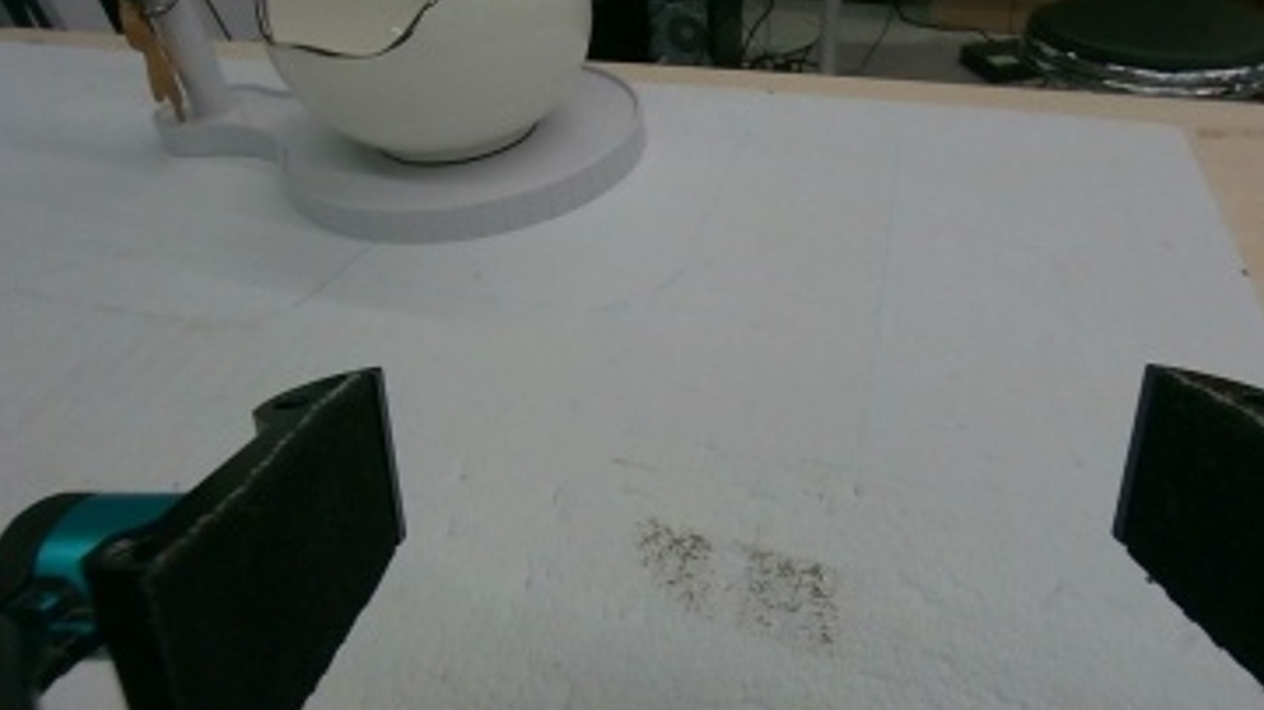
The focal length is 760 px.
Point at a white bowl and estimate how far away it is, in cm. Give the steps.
Pixel: (425, 40)
Edge pixels: (271, 54), (582, 54)
Span in pixels = 582 - 271 = 311 px
Actual span ≈ 11.8 cm
Distance from the camera = focal length × actual span / span in pixels = 760 × 11.8 / 311 = 28.8 cm
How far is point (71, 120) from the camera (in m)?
0.422
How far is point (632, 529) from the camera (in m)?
0.196
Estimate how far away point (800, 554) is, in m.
0.188
